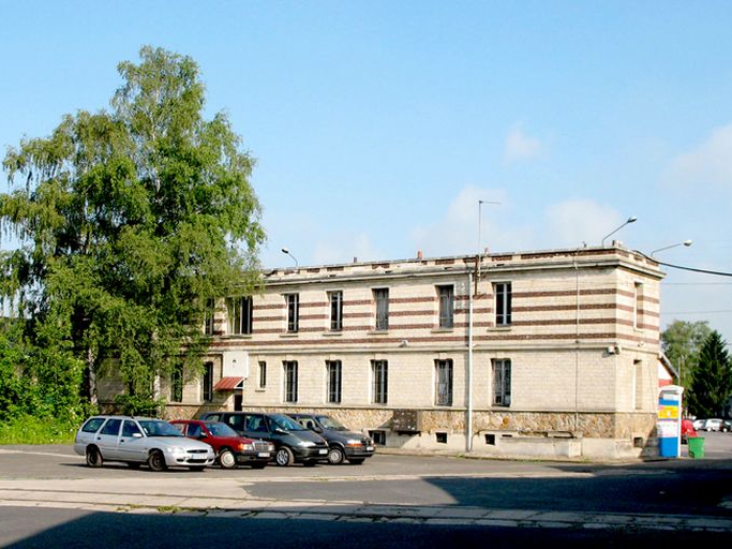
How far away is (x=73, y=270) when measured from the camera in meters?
48.1

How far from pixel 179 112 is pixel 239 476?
26157mm

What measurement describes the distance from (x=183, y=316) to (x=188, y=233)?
5333 millimetres

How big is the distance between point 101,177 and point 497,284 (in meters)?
18.8

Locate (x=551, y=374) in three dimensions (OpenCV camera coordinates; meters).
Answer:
(7.69, 4.16, 42.94)

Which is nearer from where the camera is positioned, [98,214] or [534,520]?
[534,520]

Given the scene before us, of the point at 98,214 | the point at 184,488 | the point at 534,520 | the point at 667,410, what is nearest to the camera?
the point at 534,520

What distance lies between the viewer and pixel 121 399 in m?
52.5

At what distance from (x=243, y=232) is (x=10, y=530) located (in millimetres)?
35829

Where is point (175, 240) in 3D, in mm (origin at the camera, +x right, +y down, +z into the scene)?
(-8877, -1570, 48183)

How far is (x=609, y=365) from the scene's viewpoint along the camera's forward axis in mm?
41505

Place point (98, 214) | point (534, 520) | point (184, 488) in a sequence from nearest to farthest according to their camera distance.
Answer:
point (534, 520) → point (184, 488) → point (98, 214)

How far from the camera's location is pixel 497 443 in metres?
43.6

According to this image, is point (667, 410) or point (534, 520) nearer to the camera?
point (534, 520)

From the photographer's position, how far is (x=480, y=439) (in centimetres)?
4444

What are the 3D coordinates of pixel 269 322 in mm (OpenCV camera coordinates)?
(-4826, 2387, 51810)

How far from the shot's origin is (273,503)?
19562 millimetres

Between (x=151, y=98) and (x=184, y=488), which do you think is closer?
(x=184, y=488)

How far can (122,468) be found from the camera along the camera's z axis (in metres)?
30.8

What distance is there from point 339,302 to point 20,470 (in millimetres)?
22562

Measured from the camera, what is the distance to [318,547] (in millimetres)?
13718

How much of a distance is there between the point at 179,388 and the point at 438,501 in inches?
1372

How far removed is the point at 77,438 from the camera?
31.3 meters
